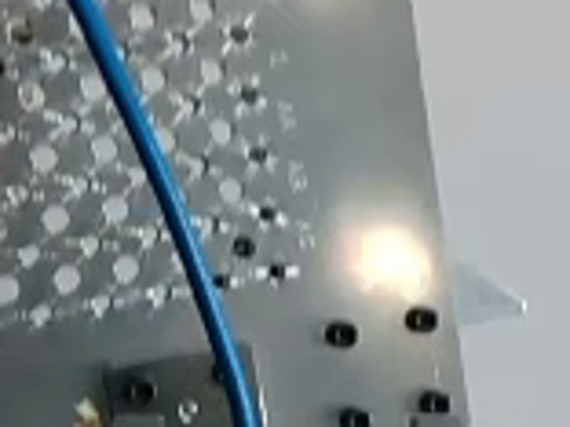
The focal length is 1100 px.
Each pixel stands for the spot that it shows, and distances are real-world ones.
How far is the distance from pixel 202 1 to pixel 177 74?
26mm

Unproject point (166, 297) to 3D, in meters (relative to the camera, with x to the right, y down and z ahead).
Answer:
(-0.040, 0.028, 0.369)

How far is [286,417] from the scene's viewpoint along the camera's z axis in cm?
37.6

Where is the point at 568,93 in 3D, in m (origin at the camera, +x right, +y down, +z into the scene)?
(0.105, -0.044, 0.417)

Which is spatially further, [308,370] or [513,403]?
[513,403]

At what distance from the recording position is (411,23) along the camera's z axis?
38.7cm

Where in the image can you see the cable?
[147, 147]

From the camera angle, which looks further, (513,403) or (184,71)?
(513,403)

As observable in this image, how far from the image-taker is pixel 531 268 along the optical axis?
414 mm

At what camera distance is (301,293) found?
37.8cm

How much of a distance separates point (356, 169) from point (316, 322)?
0.055 metres

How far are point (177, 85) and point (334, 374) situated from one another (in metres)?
0.112

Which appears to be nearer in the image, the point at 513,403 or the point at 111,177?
the point at 111,177

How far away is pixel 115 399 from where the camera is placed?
1.182 ft

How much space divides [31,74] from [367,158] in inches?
4.55

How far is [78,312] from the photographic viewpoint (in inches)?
14.25

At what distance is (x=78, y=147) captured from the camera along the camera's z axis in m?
0.363

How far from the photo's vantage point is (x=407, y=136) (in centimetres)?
38.6
